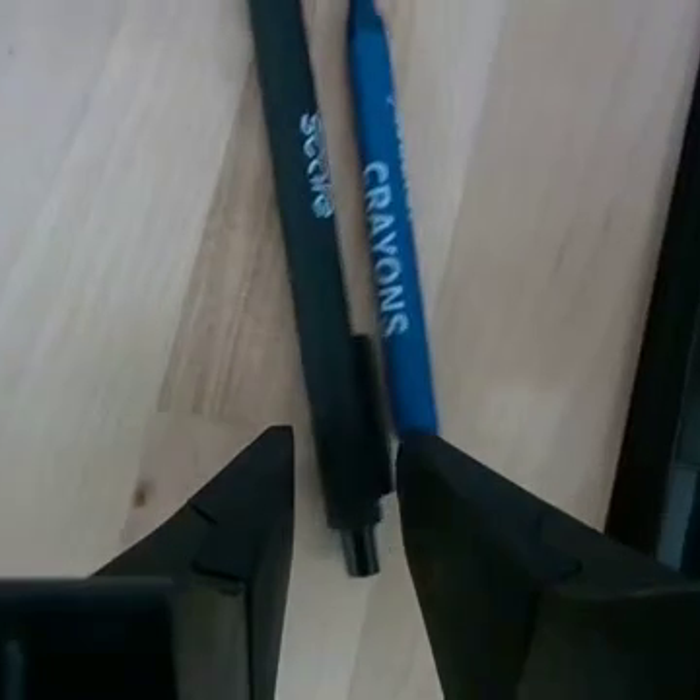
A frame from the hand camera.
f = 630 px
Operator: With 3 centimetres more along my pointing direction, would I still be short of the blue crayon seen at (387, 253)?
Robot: No.
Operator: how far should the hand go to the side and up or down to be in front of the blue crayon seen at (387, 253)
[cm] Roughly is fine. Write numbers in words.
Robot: Right by one centimetre, up by three centimetres.
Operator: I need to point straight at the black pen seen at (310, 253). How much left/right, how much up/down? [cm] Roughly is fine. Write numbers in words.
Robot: Left by one centimetre, up by three centimetres.
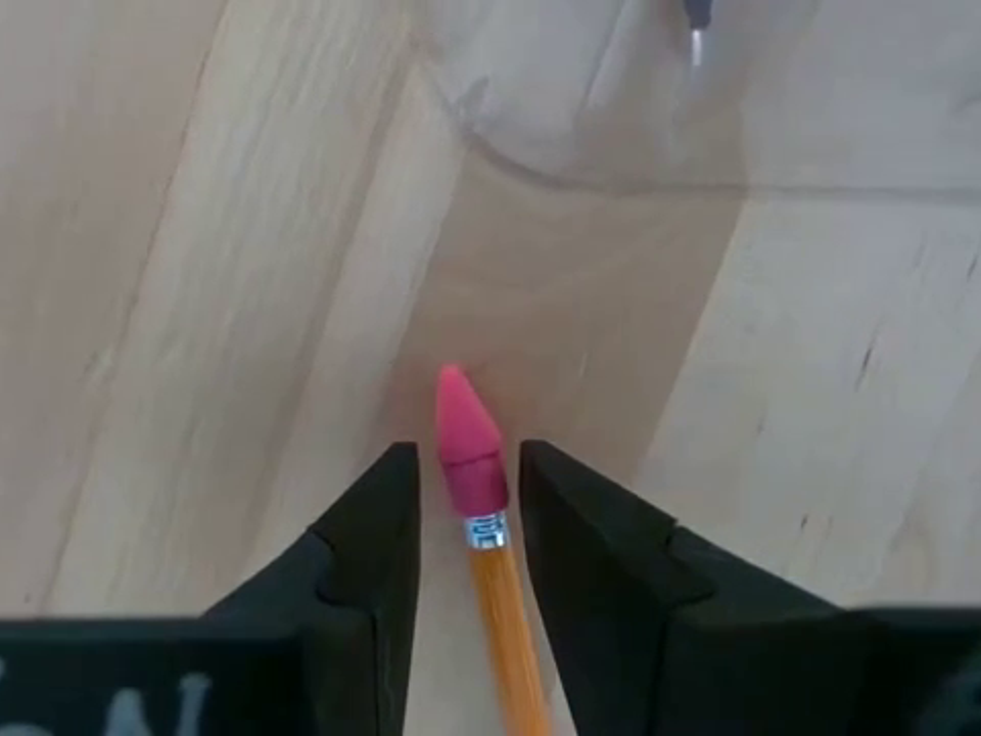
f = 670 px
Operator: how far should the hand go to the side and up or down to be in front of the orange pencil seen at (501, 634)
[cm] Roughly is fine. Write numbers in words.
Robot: Right by one centimetre, down by three centimetres.
